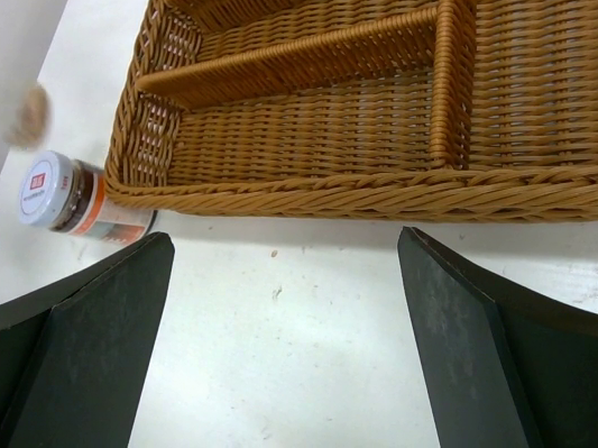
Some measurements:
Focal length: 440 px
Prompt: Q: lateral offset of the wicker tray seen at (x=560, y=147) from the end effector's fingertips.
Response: right by 13.7 centimeters

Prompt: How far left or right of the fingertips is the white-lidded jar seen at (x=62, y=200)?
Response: left by 17.3 centimeters

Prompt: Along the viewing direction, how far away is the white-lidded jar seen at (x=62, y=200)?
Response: approximately 33.1 centimeters

